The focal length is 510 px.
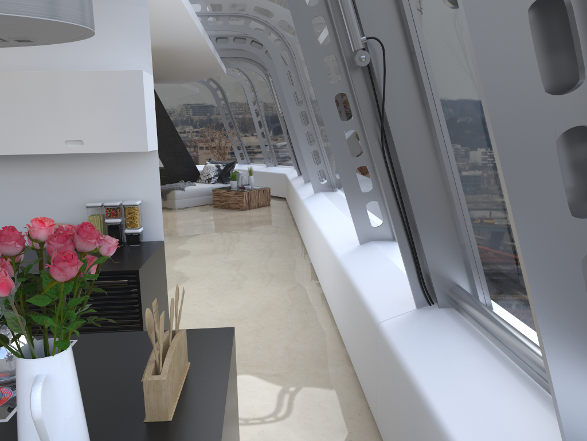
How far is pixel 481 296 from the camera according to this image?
252 centimetres

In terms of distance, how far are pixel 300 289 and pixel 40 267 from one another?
4.16 meters

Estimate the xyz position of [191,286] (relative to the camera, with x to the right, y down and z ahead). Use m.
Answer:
(-1.11, 0.72, 5.49)

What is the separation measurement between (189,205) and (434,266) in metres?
9.16

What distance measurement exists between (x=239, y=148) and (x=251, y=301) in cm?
984

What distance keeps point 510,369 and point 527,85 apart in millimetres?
1194

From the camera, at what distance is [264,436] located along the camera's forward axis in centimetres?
277

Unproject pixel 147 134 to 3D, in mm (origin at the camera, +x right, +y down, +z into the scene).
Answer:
(-948, -559, 3292)

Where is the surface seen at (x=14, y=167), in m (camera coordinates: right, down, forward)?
(-1.97, -0.38, 3.60)

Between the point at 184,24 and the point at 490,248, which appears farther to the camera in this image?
the point at 184,24

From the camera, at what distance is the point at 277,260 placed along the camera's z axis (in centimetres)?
654

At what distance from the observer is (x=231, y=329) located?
2.03 metres

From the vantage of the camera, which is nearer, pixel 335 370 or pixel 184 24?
pixel 335 370

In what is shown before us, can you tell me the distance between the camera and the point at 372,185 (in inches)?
161

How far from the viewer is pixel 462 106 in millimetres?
2037

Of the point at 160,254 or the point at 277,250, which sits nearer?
the point at 160,254

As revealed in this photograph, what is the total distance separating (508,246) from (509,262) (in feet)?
0.25

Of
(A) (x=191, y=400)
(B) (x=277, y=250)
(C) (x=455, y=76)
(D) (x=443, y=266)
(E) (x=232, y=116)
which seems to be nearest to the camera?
(A) (x=191, y=400)

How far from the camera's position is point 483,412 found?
1725 mm

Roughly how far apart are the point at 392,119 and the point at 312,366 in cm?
194

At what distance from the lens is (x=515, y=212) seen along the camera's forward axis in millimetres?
1186

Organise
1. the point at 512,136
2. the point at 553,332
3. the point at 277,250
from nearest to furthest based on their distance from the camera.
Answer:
1. the point at 512,136
2. the point at 553,332
3. the point at 277,250

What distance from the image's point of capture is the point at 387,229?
4151 mm
